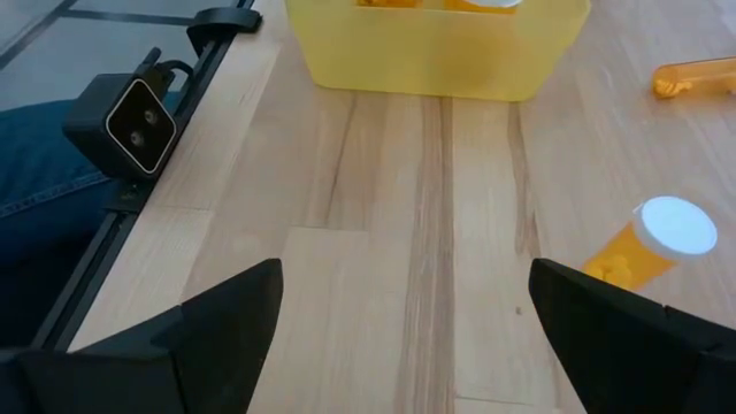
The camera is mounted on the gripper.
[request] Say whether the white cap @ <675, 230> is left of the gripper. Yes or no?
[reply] No.
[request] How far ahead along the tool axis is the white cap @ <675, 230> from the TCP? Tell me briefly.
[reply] 3.3 centimetres along the approach axis.
